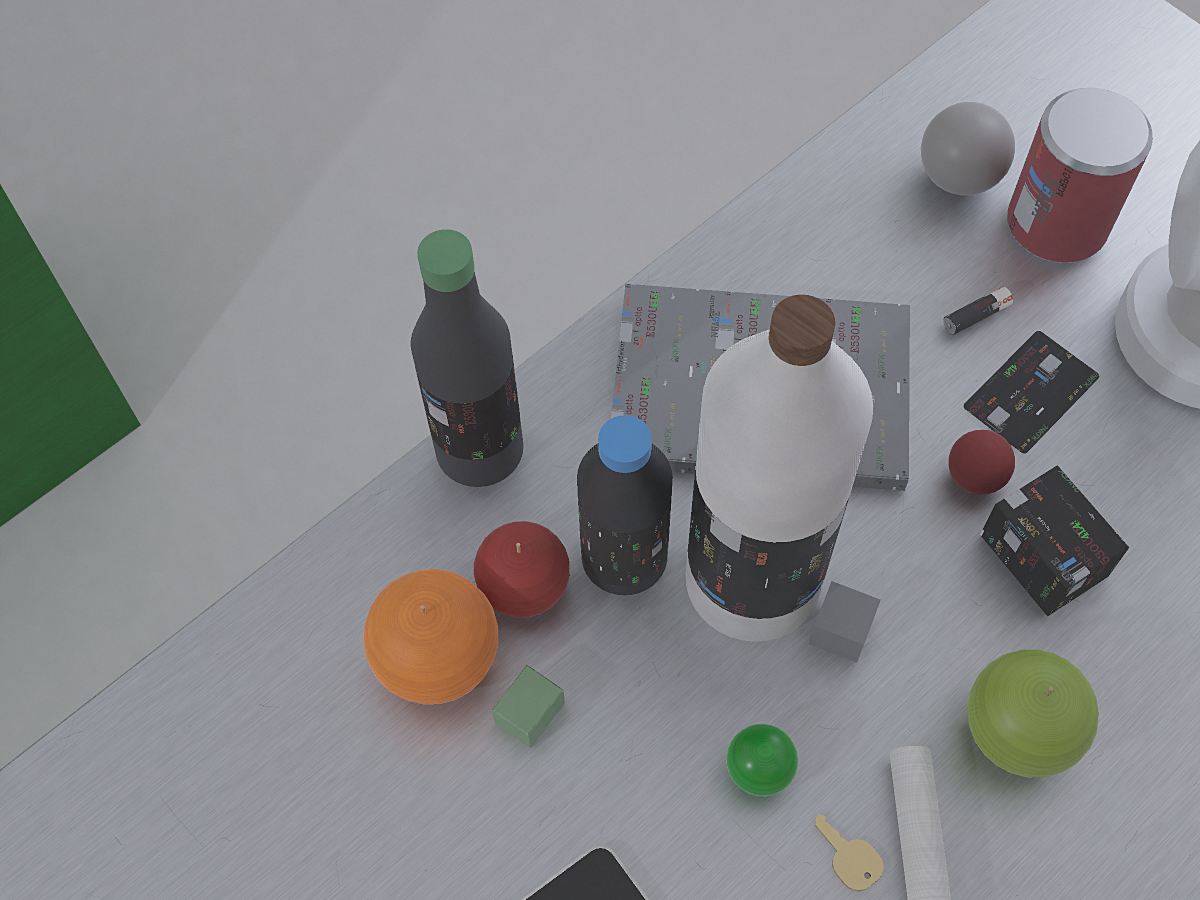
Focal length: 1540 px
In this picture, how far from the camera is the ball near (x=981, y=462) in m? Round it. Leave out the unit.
0.99
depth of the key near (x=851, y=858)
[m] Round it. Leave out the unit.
0.91
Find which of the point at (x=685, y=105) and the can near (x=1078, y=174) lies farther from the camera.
point at (x=685, y=105)
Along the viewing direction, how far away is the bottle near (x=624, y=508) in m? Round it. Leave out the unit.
0.89
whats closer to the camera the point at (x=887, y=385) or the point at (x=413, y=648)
point at (x=413, y=648)
